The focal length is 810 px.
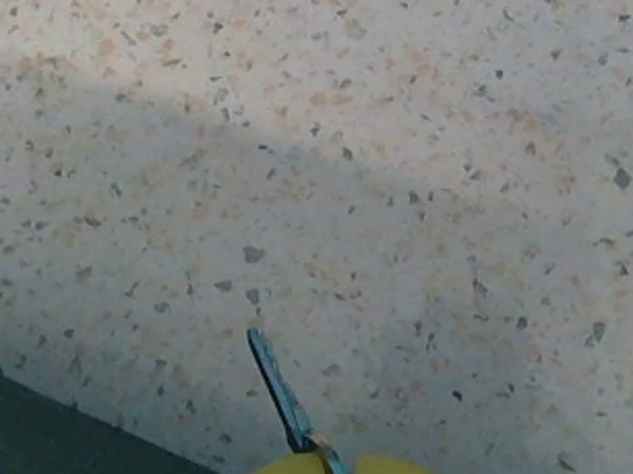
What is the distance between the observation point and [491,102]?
171 millimetres

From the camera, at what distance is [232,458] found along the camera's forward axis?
169 mm

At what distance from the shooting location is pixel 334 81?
177mm

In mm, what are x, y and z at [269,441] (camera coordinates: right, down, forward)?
(-9, 42, 168)

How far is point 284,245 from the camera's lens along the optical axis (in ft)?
0.57

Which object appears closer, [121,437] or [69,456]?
[69,456]

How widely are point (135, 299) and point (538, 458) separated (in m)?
0.09

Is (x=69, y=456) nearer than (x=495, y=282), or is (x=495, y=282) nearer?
(x=69, y=456)

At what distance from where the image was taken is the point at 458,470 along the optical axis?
0.530ft

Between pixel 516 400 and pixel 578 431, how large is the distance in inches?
0.52

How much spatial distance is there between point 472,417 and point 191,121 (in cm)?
8.7

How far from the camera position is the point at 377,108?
0.17 meters

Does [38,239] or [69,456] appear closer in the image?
[69,456]

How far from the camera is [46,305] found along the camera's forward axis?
0.18m

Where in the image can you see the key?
(288, 400)

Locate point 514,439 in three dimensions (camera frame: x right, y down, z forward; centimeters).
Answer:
(3.9, 4.0, 16.1)

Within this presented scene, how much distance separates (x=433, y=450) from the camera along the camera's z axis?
16.3 centimetres

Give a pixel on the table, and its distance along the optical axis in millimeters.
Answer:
(534,9), 172 millimeters

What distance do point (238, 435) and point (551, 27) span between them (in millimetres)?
109
